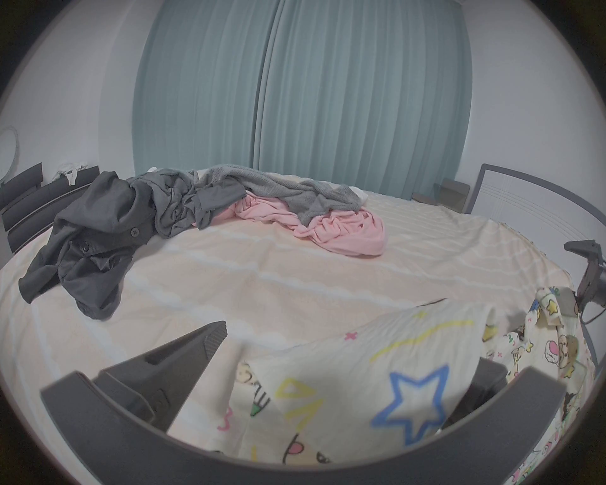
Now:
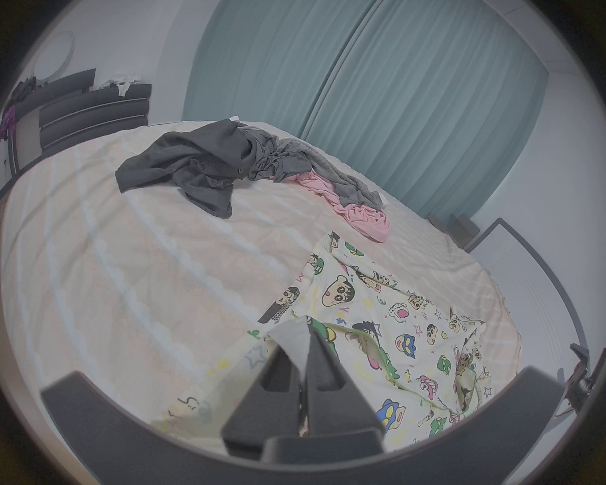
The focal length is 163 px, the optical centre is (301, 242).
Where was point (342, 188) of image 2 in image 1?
[296, 201]
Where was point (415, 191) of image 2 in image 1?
[389, 177]
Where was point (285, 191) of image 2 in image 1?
[214, 237]
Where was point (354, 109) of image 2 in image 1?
[295, 119]
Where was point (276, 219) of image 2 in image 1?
[184, 294]
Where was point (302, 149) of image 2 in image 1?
[228, 172]
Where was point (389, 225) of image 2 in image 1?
[381, 224]
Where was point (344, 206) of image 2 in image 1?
[306, 224]
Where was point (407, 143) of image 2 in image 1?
[361, 131]
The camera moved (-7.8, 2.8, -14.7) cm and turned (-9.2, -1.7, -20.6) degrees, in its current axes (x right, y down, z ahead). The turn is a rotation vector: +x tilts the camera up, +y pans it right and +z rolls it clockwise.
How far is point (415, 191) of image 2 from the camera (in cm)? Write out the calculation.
Same point in image 1: (389, 177)
Lens distortion: too large to triangulate
Depth by eye: about 118.8 cm
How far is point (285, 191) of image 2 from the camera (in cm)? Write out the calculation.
Same point in image 1: (214, 237)
Lens distortion: too large to triangulate
Depth by eye: about 39.3 cm
